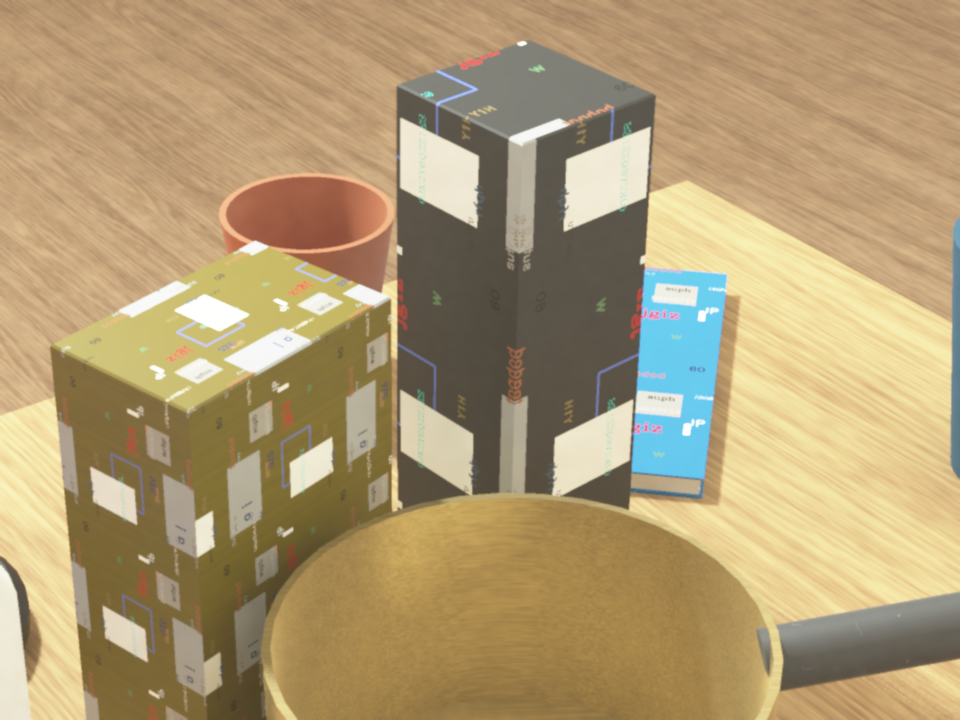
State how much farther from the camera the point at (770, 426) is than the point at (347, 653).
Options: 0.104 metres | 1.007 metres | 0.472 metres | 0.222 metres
0.222 metres
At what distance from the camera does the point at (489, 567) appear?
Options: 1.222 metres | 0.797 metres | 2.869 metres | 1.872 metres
0.797 metres
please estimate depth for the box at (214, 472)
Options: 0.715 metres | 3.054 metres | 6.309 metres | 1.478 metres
0.715 metres
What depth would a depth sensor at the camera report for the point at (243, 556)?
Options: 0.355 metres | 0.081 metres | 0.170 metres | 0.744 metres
0.744 metres
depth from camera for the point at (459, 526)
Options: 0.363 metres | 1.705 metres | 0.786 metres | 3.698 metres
0.786 metres
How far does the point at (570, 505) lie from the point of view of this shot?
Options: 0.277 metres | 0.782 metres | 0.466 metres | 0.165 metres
0.782 metres
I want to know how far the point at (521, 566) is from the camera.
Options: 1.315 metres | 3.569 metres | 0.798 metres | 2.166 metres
0.798 metres
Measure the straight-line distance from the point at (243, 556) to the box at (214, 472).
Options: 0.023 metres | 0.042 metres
0.042 metres
